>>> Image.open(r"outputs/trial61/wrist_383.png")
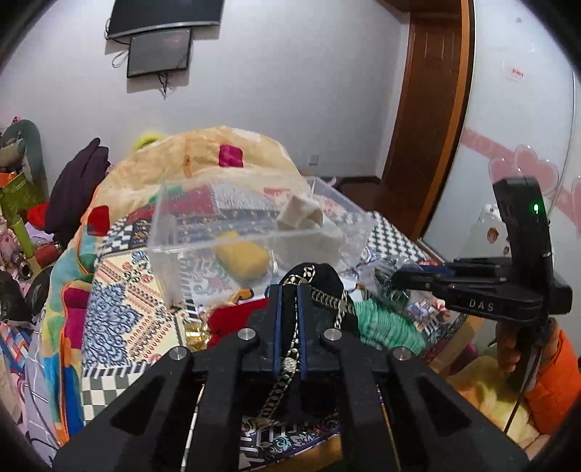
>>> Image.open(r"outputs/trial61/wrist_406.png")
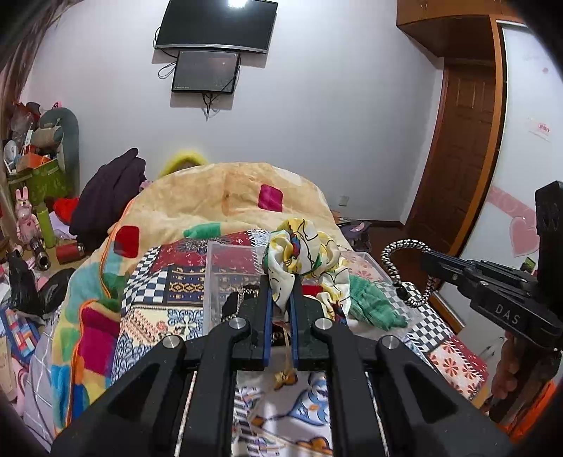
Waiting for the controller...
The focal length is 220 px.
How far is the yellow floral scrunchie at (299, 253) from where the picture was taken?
4.5 inches
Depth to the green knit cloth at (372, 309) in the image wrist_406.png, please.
8.0 inches
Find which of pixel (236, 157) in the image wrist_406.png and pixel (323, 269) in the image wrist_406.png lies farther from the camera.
pixel (236, 157) in the image wrist_406.png
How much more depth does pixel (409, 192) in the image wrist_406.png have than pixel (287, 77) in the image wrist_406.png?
32.7 inches
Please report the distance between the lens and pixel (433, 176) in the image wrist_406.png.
68.1 inches
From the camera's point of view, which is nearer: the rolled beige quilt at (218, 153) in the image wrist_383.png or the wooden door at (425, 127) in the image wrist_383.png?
the rolled beige quilt
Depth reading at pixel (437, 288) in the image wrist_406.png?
44.4 inches
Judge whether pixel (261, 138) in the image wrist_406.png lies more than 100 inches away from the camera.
no
